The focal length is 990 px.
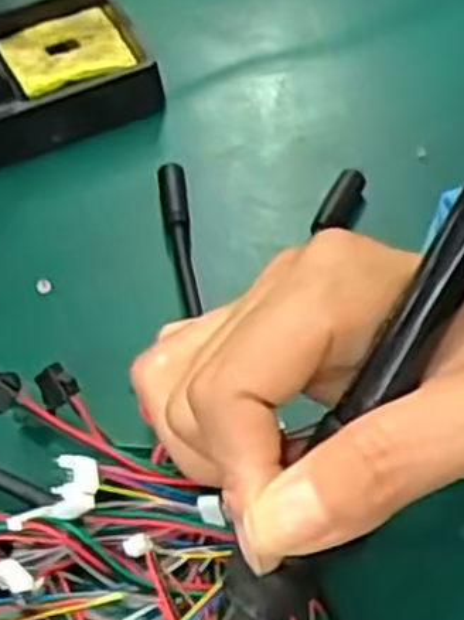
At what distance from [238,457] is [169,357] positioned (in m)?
0.044

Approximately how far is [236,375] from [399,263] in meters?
0.046

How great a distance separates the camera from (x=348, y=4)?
1.605 ft

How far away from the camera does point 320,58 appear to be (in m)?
0.460

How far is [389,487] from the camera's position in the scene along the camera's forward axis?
20.8 centimetres

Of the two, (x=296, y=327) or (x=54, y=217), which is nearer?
(x=296, y=327)

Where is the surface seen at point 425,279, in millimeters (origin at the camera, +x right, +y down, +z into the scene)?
(43, -7, 221)

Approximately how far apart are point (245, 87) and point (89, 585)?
24.0cm

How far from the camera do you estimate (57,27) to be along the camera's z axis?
45.1 cm

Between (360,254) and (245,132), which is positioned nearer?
(360,254)

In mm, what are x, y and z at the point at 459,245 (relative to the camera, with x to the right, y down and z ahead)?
(50, -14, 218)

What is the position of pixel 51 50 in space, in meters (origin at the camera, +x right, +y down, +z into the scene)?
(-0.080, -0.115, 0.443)

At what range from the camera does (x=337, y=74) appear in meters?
0.455

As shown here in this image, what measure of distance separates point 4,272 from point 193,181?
0.275 ft

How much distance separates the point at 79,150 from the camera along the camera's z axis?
0.421 meters

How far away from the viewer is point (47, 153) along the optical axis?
419mm

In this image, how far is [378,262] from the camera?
0.229 metres

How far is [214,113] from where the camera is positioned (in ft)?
1.409

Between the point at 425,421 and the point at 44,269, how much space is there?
0.208 m

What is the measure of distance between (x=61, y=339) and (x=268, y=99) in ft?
0.480
